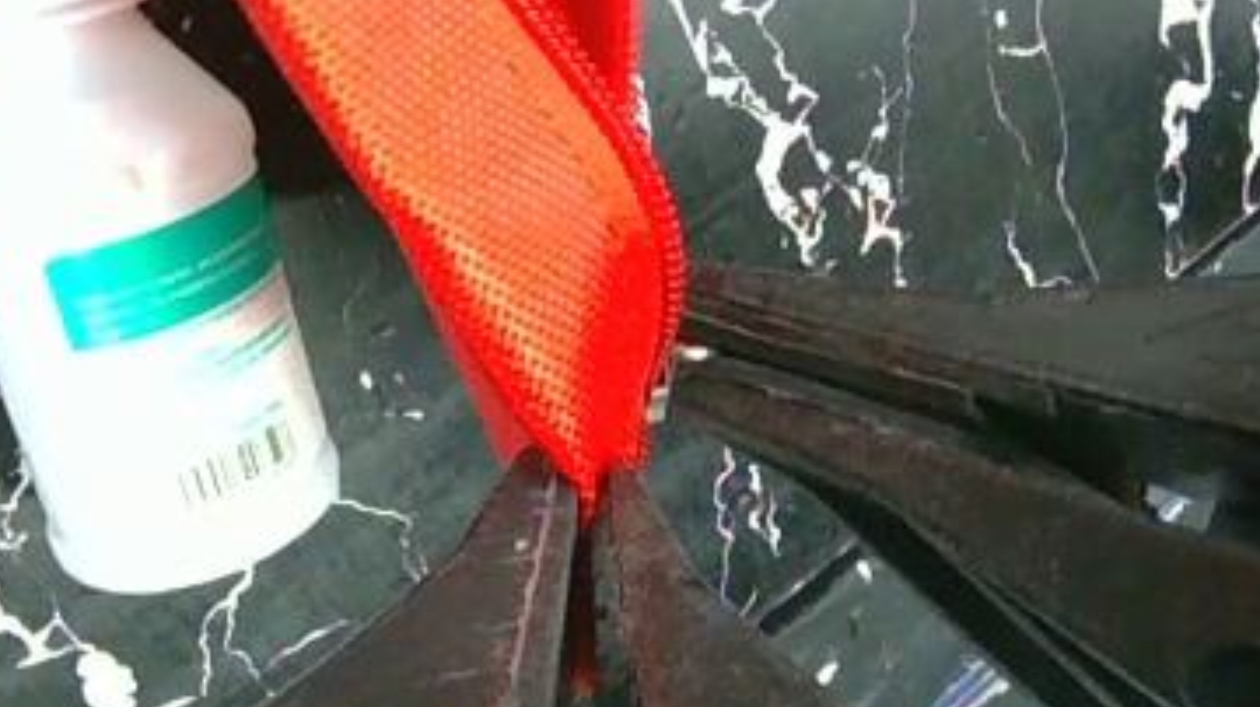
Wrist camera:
Operator: The teal label — how wide is it in reality (cm)? Number only.
Robot: 1.3
Operator: I'm curious how long the teal label is. (Unit: cm) Number only.
Robot: 3.1
Operator: What's the range from the camera to the teal label (cm)? Number only.
Robot: 18.3
Operator: How much distance separates the camera from the red zip pouch (cm)? Number only.
Robot: 11.7
